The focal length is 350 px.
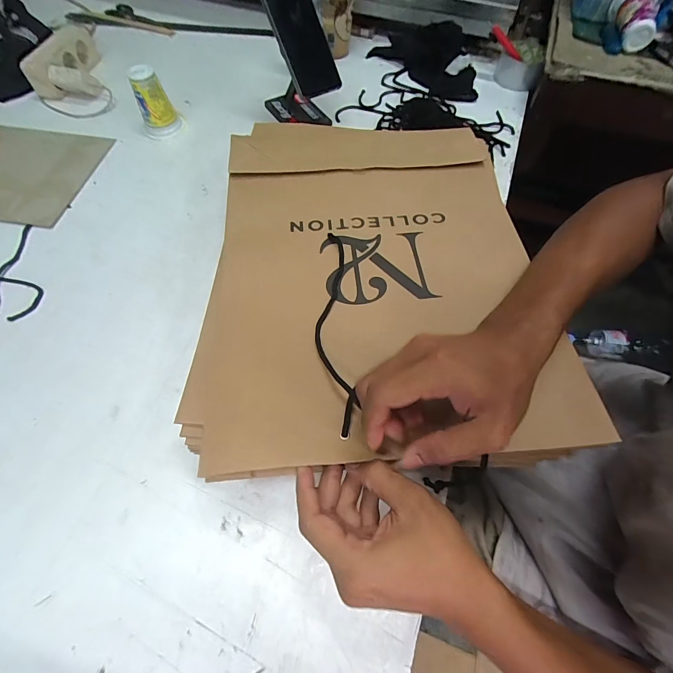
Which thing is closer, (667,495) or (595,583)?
(667,495)

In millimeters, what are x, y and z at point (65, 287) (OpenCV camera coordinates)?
(-357, -64, 458)

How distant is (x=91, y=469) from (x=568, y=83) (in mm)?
867

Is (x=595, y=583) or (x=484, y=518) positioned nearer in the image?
(x=595, y=583)

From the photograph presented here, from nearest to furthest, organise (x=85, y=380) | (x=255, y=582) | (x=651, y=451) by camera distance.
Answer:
(x=651, y=451) → (x=255, y=582) → (x=85, y=380)

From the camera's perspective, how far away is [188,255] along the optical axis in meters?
0.488

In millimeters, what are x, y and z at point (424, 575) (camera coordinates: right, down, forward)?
(53, 143, 208)

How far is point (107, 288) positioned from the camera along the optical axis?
17.94 inches

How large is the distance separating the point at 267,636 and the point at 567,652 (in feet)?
0.730

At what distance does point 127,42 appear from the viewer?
0.799 meters

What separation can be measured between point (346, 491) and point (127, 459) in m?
0.241

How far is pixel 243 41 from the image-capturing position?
2.478 feet

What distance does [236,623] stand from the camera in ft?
0.968

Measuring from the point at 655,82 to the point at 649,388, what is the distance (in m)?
0.485

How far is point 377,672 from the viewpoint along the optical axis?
0.927ft

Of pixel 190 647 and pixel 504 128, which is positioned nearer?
pixel 190 647

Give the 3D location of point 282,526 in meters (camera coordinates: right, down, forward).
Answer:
(-0.051, 0.180, 0.329)

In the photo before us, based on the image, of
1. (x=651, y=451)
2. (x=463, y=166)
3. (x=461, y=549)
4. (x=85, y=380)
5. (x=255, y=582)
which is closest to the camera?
(x=461, y=549)

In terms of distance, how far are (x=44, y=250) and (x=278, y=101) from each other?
0.462 metres

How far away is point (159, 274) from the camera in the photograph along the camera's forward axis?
46.5 centimetres

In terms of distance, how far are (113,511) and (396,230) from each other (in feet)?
1.358

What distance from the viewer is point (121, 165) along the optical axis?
57.3 centimetres

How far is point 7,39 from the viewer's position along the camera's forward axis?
0.641 meters
